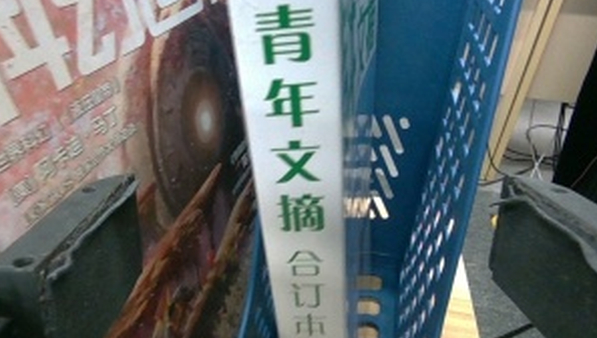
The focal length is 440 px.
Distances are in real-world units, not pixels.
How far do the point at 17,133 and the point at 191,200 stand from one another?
0.323 feet

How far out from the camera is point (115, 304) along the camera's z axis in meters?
0.084

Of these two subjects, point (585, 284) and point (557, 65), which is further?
point (557, 65)

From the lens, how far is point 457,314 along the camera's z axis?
33.1cm

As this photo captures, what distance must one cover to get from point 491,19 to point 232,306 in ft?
0.646

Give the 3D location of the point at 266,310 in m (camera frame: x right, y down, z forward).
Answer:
(-0.018, 0.077, 0.238)

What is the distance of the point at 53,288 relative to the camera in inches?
2.49

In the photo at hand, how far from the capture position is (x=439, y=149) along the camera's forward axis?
0.265 m

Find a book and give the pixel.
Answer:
[296,176]

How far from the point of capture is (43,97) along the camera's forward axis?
4.77 inches

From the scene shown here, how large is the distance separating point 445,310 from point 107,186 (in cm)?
15.4

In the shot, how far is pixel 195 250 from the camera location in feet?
0.688

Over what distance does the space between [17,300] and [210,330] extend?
6.88 inches

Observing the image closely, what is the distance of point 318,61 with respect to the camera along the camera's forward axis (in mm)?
68

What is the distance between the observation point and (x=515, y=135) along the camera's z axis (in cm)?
184.9

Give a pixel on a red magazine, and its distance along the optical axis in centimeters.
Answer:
(55, 77), 12.6 centimeters

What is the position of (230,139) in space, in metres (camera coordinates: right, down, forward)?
(-0.039, -0.017, 0.247)

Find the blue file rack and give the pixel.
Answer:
(445, 188)

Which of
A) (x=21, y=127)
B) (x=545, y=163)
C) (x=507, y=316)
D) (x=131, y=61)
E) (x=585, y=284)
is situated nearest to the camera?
(x=585, y=284)

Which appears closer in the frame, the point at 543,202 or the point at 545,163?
the point at 543,202
